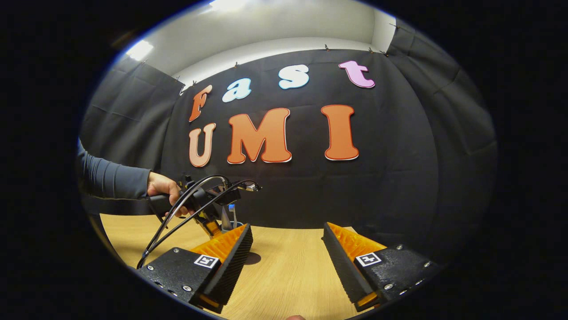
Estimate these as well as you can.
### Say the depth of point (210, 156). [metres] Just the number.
0.812

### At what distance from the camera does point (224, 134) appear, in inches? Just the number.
30.8

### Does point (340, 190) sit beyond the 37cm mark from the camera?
yep

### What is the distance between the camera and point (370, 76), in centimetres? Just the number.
54.4

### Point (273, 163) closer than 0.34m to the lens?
nope

